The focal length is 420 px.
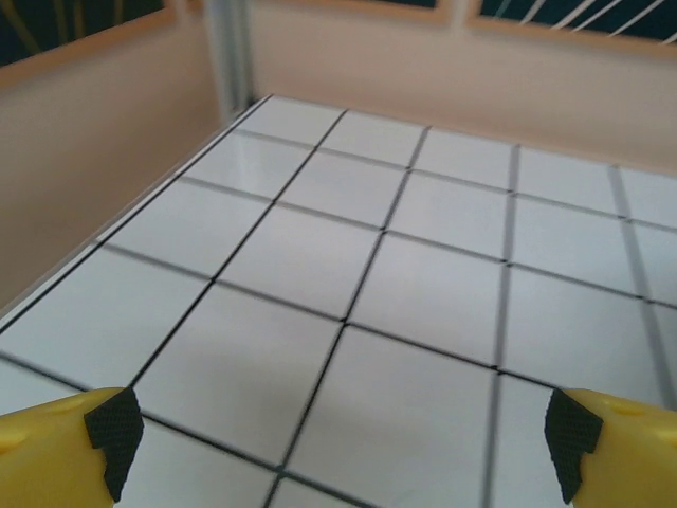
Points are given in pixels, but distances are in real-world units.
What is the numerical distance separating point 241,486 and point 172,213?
229 mm

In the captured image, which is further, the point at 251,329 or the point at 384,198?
the point at 384,198

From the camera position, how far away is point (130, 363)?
9.74 inches

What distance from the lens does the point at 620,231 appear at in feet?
1.181

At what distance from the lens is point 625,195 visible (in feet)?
1.316

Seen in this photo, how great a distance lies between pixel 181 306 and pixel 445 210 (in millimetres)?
232

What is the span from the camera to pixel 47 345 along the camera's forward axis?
0.831 ft

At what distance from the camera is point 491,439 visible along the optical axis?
0.735 feet

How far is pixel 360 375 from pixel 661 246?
0.289 m

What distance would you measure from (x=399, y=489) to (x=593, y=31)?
44.1 centimetres

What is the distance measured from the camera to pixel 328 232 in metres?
0.342

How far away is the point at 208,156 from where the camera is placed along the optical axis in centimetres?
41.7

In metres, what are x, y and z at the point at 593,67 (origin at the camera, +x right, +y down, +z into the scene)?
(0.259, -0.190, 0.417)

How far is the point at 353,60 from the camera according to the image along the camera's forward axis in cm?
48.9

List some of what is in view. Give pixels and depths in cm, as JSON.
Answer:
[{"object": "peach wall", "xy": [95, 138], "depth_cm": 36.2}, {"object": "white tiled table", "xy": [423, 318], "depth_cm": 28.2}, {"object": "metal post", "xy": [227, 53], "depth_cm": 50.1}]

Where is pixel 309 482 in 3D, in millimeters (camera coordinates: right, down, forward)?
(-13, 111, 205)

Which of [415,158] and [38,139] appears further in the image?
[415,158]

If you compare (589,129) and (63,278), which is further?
(589,129)
